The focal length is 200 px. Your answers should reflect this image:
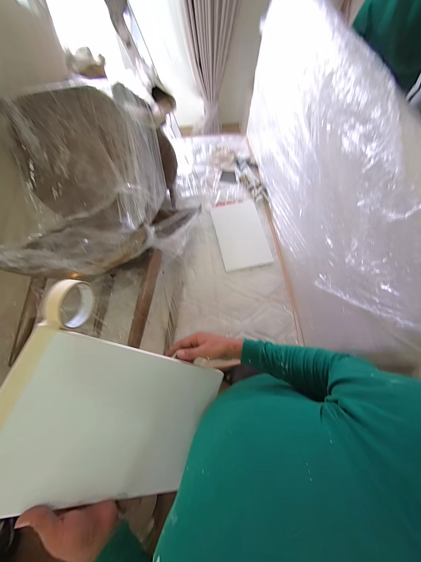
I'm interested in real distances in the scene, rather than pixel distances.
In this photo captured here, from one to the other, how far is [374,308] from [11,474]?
796 mm

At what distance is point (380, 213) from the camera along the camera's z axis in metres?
0.486

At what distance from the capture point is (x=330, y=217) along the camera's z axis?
0.654 metres

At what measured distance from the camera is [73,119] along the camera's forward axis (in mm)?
617

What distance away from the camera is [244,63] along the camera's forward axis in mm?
1806

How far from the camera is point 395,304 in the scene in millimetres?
473

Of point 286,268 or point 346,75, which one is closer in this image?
point 346,75

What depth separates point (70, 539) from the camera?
0.984 feet

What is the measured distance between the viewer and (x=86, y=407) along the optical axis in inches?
14.46

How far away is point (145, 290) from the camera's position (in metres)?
0.592

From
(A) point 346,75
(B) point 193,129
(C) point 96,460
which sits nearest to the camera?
(C) point 96,460

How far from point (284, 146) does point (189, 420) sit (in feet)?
3.709

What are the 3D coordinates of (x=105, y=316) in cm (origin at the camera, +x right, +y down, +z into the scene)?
(-32.1, 10.7, 61.0)

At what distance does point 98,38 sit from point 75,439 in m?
1.700

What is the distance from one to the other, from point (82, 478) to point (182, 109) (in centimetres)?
273.6

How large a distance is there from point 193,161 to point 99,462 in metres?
1.485

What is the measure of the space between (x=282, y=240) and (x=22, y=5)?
1.244 m

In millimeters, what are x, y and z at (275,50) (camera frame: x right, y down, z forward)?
(294, -1038, 902)

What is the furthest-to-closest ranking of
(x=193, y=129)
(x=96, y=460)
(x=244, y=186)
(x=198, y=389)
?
(x=193, y=129) → (x=244, y=186) → (x=198, y=389) → (x=96, y=460)

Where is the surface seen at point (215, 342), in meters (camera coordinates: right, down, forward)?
(0.010, 0.141, 0.458)

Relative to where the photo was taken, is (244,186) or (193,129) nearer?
(244,186)

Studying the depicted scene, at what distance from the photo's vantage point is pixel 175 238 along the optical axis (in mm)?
711

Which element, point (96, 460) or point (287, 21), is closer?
point (96, 460)
